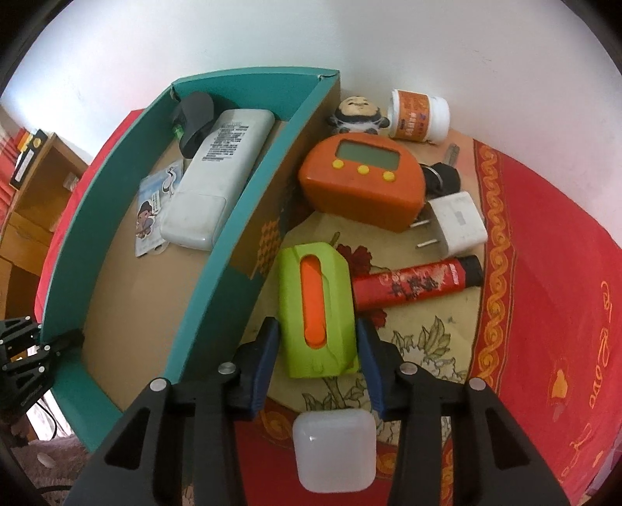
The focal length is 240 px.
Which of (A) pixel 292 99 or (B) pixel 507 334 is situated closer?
(B) pixel 507 334

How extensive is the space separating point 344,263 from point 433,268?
5.1 centimetres

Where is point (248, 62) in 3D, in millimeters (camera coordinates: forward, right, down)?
(168, -66, -195)

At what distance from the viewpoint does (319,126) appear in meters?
0.13

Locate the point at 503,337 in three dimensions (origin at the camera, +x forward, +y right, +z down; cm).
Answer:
(11.3, 12.1, 5.0)

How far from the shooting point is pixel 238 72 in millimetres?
146

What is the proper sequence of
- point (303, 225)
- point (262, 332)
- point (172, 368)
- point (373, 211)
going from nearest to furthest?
1. point (172, 368)
2. point (262, 332)
3. point (373, 211)
4. point (303, 225)

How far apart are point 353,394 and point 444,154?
185 mm

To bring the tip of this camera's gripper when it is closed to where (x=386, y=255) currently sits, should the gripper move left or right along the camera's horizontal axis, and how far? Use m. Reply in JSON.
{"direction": "right", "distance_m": 0.041}

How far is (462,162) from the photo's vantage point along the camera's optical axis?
0.16m

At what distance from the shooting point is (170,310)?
0.14 m

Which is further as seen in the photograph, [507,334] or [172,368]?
[507,334]

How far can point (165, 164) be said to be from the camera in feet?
0.62

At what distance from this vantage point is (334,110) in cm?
14.7

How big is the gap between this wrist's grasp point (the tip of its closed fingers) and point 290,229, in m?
0.06

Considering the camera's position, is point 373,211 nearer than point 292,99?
Yes

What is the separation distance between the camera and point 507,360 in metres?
0.11

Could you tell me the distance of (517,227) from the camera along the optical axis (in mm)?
134

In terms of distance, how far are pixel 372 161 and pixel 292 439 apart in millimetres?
163

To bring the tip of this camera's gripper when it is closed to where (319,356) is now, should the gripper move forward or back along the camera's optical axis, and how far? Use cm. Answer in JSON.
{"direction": "back", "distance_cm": 2.1}

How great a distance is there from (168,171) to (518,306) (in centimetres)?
30.5

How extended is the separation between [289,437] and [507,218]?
0.21m

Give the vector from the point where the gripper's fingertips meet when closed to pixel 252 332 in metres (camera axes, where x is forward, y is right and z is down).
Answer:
(0.005, -0.039, 0.006)

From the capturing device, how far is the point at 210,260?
0.09 meters

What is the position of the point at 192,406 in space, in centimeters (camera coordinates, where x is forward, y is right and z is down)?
(6.2, -4.2, 4.9)

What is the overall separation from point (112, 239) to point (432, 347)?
0.28m

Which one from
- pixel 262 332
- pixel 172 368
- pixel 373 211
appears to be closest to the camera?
pixel 172 368
